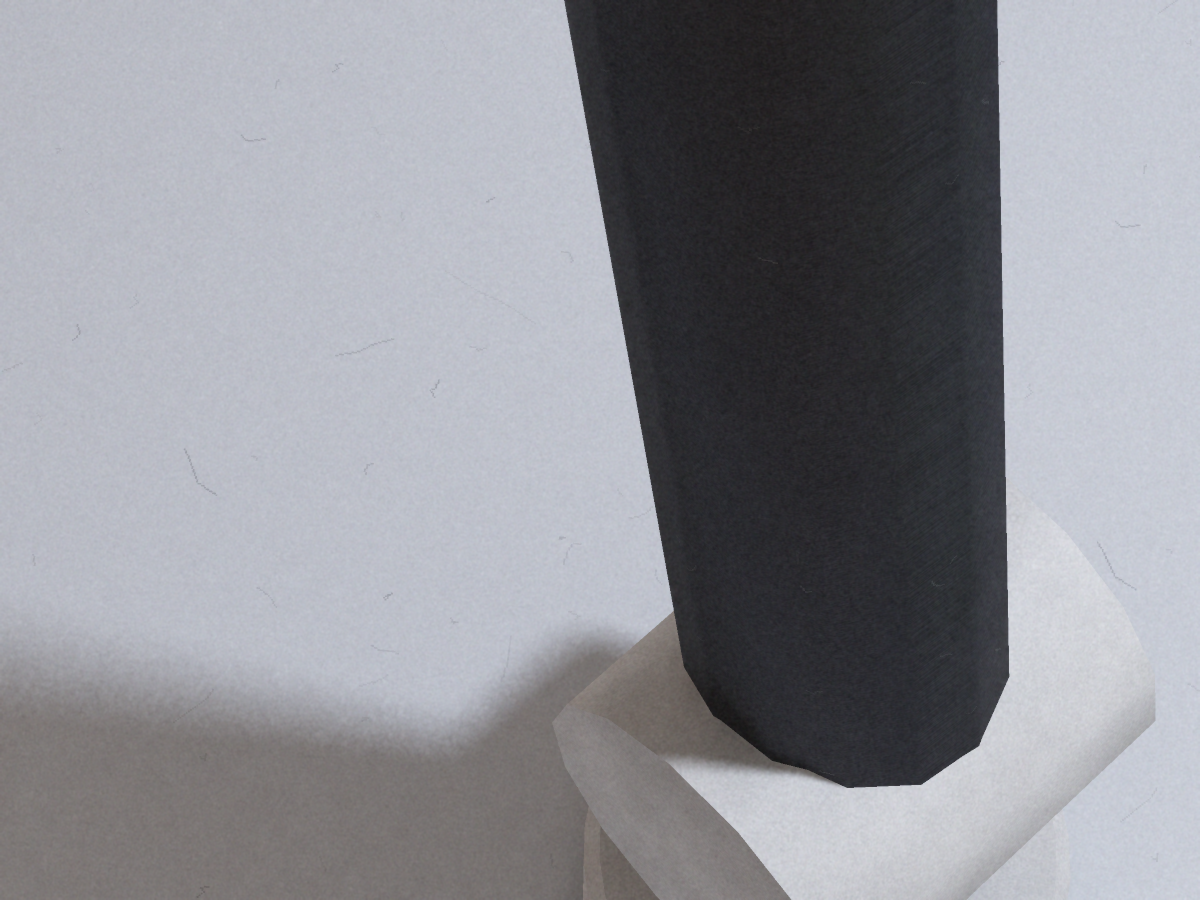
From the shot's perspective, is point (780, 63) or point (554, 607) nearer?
point (780, 63)

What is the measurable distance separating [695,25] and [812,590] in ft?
0.56

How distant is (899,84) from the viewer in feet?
1.83

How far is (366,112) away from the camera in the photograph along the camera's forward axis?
3.330 feet

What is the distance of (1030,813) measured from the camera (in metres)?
0.78

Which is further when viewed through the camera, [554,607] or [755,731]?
[554,607]

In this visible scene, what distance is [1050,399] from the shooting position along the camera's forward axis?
3.206 feet

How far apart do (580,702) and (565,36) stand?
30.5cm

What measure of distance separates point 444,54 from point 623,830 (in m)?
0.30

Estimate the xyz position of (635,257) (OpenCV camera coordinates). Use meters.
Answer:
(0.006, -0.034, 0.613)

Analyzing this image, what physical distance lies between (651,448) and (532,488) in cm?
28.1

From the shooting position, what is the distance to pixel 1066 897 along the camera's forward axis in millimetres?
882

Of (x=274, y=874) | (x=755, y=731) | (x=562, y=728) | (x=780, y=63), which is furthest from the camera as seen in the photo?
(x=274, y=874)

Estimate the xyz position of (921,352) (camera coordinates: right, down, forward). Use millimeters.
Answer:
(57, -17, 624)

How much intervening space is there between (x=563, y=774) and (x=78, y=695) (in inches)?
5.19

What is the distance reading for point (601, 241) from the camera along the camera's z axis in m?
1.00

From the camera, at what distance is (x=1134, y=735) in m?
0.80

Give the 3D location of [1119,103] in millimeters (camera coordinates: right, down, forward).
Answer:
(151, -101, 1019)

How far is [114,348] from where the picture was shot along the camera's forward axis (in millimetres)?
981

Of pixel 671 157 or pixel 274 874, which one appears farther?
pixel 274 874

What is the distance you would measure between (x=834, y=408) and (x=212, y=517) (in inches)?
14.32

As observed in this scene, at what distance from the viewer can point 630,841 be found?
2.685 ft

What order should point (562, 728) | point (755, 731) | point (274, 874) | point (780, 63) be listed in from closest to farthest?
point (780, 63) → point (755, 731) → point (562, 728) → point (274, 874)
